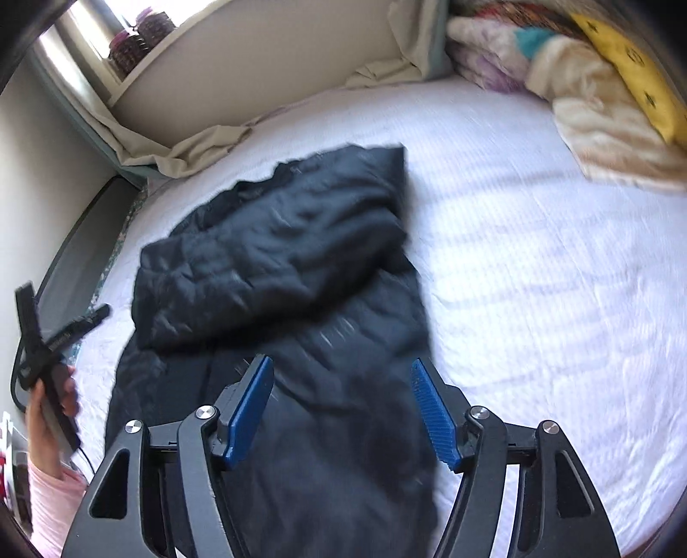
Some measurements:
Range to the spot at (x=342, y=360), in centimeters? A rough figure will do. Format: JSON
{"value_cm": 19}

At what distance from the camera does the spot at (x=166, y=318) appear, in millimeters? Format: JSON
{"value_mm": 301}

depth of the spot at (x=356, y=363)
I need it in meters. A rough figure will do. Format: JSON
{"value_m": 0.19}

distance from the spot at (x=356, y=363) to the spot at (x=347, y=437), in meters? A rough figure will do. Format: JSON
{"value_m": 0.05}

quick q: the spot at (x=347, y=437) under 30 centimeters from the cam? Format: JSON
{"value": true}

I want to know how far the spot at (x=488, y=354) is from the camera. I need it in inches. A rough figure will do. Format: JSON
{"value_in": 7}

